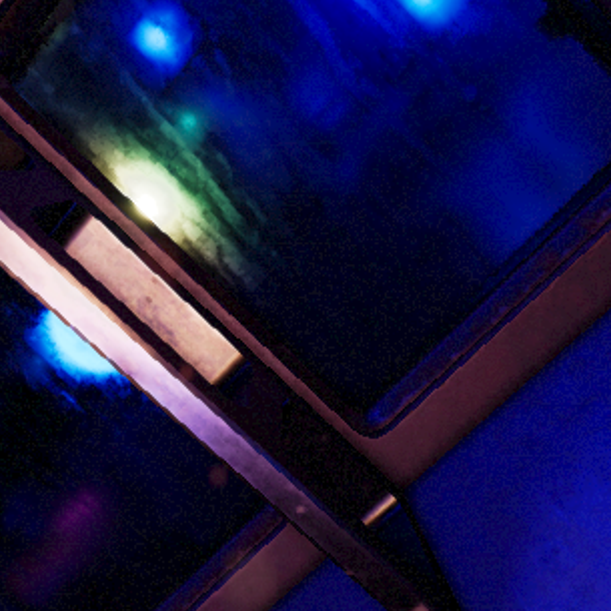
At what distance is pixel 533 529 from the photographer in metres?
1.16

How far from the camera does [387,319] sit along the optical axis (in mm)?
1559

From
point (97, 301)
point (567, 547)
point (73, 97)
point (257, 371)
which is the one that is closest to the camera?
point (97, 301)

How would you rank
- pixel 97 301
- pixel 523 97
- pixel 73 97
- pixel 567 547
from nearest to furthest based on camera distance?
1. pixel 97 301
2. pixel 567 547
3. pixel 73 97
4. pixel 523 97

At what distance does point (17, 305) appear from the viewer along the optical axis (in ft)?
4.79

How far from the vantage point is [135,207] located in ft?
4.58

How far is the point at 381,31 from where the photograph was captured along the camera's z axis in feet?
4.87

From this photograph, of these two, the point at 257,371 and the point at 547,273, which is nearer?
the point at 257,371

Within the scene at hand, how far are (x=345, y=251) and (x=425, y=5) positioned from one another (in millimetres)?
503

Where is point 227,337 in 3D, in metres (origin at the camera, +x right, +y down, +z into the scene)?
(-0.16, 0.07, 1.29)

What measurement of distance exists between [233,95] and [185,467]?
863 millimetres

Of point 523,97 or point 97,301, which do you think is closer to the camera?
point 97,301

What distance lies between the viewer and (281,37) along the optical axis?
146 centimetres

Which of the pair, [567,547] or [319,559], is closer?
[567,547]

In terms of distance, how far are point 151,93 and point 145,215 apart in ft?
0.86

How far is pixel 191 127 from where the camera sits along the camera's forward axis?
1.46 metres

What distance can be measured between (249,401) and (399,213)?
2.09ft

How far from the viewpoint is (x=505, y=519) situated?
1.21 metres

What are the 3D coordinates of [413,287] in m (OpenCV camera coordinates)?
(0.23, -0.03, 1.56)

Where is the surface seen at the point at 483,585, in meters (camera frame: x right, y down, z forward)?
(0.31, 0.50, 1.14)

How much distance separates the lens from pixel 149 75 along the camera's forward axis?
4.73 ft

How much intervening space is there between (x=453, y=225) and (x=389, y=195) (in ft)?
0.52

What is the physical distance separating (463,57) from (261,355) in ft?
2.44
